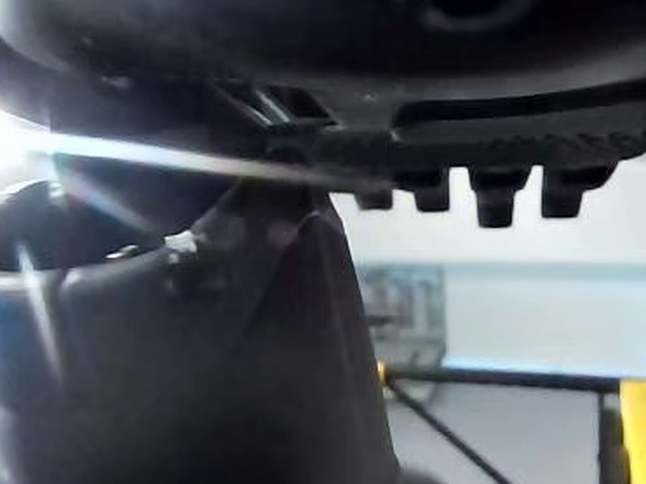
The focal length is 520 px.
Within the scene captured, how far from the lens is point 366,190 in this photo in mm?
83

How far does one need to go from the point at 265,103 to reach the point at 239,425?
0.04 meters

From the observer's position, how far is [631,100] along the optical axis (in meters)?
0.06

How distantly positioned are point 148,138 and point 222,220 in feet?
0.05

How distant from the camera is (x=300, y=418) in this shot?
0.07 metres

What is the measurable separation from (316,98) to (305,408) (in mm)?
39

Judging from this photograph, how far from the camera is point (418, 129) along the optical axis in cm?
6.6

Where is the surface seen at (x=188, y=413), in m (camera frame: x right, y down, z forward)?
(-0.015, 0.020, 0.064)

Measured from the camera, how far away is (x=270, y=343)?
0.07 metres

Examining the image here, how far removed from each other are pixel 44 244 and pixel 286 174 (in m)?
0.03

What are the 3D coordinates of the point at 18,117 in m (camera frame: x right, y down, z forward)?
(-0.035, -0.015, 0.069)

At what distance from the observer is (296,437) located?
0.07m

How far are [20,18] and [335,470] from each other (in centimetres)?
6.4

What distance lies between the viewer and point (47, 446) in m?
0.07

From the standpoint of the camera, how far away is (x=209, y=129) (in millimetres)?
68

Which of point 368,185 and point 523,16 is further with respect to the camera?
point 368,185

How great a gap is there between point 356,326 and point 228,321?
20 mm

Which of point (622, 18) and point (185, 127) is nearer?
point (622, 18)

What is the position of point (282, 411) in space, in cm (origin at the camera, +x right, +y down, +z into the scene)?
(-0.5, 2.2, 6.8)

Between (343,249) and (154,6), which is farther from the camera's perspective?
(343,249)

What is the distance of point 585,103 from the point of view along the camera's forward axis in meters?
0.06
